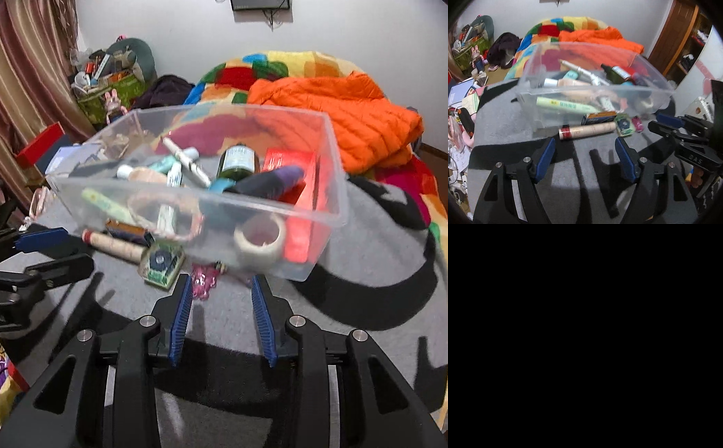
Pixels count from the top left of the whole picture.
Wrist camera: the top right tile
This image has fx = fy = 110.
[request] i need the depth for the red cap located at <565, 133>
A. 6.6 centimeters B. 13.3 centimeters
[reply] B. 13.3 centimeters
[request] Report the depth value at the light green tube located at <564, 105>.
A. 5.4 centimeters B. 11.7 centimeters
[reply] B. 11.7 centimeters
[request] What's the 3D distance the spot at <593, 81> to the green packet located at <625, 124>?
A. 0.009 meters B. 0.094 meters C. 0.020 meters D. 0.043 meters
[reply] B. 0.094 meters
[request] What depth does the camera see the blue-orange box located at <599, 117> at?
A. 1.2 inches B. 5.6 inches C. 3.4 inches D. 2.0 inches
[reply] B. 5.6 inches
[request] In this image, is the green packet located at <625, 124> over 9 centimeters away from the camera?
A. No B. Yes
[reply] B. Yes
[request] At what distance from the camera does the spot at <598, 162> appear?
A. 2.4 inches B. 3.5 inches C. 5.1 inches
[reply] C. 5.1 inches
